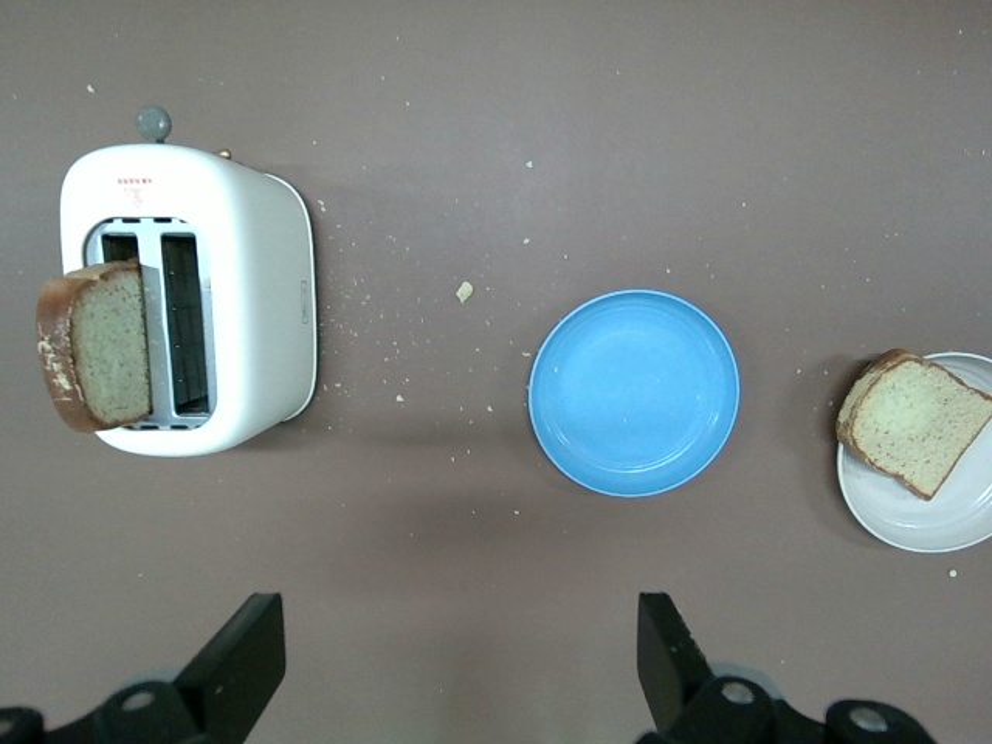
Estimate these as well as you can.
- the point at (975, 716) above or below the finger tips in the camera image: below
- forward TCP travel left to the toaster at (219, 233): 259 millimetres
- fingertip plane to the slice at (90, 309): 210 millimetres
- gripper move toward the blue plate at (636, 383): 140 millimetres right, 21 millimetres up, 420 millimetres forward
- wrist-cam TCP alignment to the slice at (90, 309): 243 millimetres left, 87 millimetres up
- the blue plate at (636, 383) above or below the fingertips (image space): above
